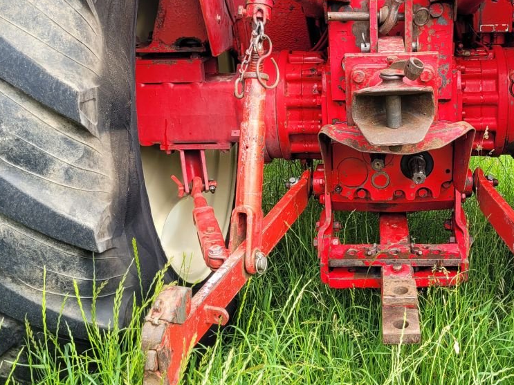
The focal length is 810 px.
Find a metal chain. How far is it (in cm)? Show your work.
Location: (262, 56)
Endpoints: (242, 97), (263, 21)
Apparent size = sqrt((263 - 242)^2 + (97 - 21)^2) = 79 px
Physical size: about 16.0 cm
Depth = focal length * physical size / apparent size = 810 * 16.0 / 79 = 164.1 cm
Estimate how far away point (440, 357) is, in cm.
164.7
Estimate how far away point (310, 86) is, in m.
1.858
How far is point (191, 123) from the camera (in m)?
1.850
